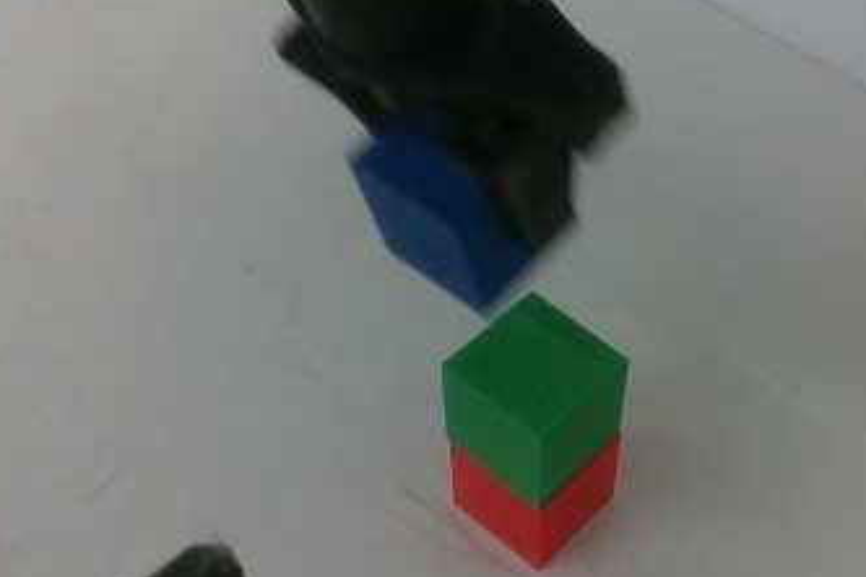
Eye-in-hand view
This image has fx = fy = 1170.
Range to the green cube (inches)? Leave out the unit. 17.0
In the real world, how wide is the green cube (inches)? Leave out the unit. 2.6
